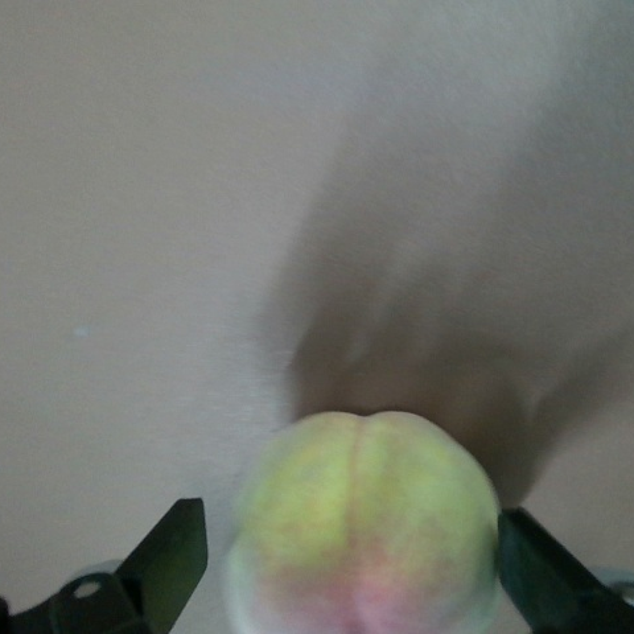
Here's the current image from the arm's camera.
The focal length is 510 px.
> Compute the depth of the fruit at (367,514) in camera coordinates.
0.127 m
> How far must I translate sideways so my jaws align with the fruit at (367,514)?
0.005 m to the right
